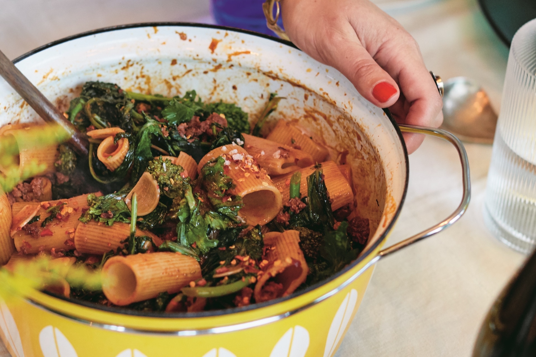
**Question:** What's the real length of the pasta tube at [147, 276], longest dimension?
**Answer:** 49 millimetres.

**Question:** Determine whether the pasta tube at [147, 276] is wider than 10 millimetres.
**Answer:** Yes.

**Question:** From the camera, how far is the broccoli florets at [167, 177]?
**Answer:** 347 millimetres.

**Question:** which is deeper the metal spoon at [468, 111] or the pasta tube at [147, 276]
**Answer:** The metal spoon.

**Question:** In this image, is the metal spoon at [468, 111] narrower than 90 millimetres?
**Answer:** Yes.

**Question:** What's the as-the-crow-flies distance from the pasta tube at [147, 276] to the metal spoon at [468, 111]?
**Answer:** 325 millimetres.

